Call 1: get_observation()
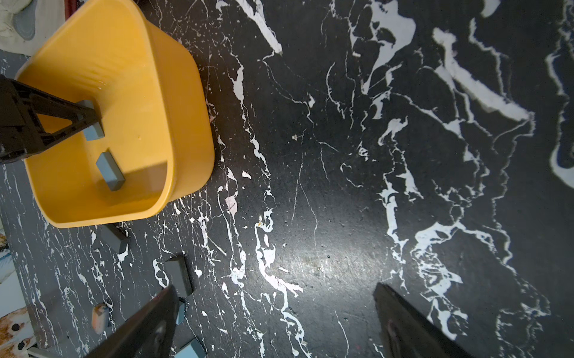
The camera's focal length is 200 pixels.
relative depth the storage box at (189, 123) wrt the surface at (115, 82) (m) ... -0.077
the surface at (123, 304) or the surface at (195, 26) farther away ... surface at (123, 304)
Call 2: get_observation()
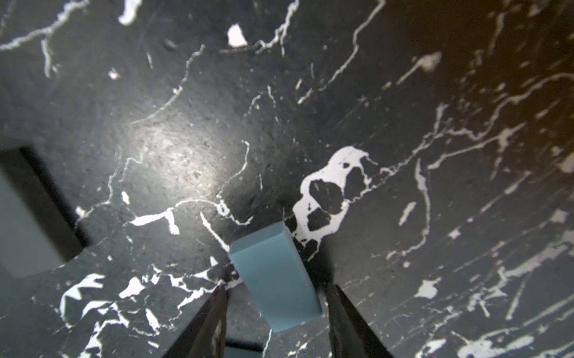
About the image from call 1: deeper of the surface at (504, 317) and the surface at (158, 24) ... surface at (158, 24)
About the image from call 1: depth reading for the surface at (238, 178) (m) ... 0.201
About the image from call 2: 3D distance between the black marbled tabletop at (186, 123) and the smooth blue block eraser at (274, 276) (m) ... 0.064
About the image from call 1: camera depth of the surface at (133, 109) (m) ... 0.239
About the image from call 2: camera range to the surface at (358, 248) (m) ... 0.090
